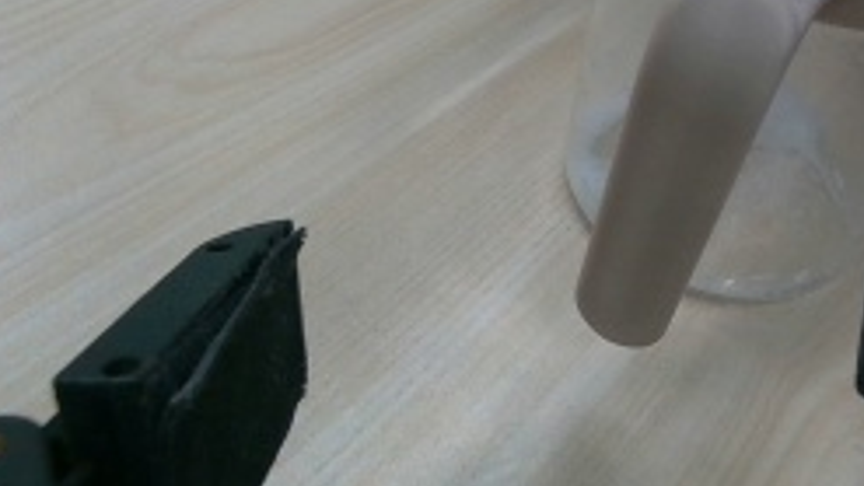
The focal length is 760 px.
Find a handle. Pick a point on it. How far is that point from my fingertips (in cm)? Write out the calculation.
Where the fingertips would meet: pixel (589, 257), depth ≈ 11.4 cm
Handle: pixel (739, 15), depth ≈ 9.5 cm
Ahead = object depth - fingertip depth = 9.5 - 11.4 = -1.9 cm
Right of the fingertips ≈ 1.7 cm
Down from the fingertips ≈ -3.1 cm
Total distance = √(ahead² + right² + down²) = √((-1.9)² + 1.7² + (-3.1)²) = 4.0 cm
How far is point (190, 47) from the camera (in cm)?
21.4
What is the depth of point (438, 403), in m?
0.15
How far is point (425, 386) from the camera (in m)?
0.15
